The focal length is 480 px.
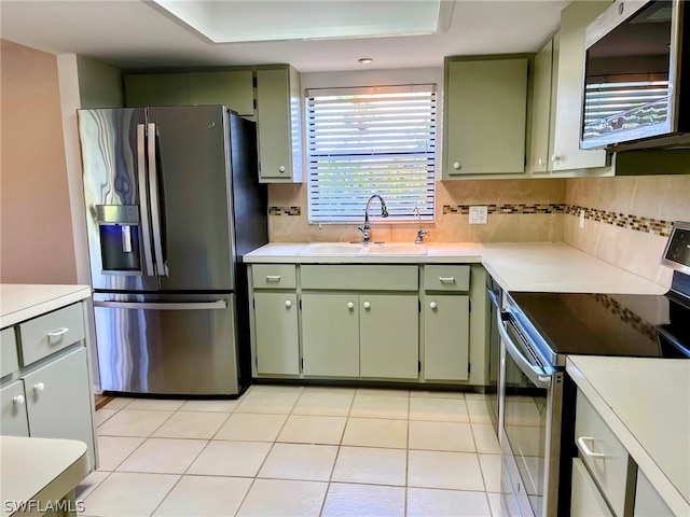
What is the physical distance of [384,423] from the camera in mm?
2670

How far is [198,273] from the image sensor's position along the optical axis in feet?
9.40

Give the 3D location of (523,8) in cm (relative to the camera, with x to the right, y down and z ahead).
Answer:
(80, -112, 216)

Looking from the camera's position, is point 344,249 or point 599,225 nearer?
point 599,225

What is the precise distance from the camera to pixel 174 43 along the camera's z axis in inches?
104

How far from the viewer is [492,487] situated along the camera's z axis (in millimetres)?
2088

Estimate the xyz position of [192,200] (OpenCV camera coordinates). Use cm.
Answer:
(-88, -33, 279)

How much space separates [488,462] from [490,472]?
8 centimetres

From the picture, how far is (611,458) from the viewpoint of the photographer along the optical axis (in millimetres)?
962

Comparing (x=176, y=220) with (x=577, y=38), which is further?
(x=176, y=220)

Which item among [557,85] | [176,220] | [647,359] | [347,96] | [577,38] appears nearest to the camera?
[647,359]

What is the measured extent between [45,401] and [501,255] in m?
2.31

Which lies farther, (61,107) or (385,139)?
(385,139)

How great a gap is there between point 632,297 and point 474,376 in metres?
1.35

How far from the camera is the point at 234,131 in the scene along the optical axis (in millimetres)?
2857

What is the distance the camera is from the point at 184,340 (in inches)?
116

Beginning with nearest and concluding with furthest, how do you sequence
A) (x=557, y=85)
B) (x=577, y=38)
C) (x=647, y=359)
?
(x=647, y=359) → (x=577, y=38) → (x=557, y=85)

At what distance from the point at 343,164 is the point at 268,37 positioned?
109 centimetres

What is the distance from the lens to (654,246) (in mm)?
1997

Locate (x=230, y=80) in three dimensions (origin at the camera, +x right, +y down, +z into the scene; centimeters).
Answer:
(-75, -116, 315)

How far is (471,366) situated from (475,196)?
1164mm

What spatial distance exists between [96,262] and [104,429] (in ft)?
3.18

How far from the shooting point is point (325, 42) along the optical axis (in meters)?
2.64
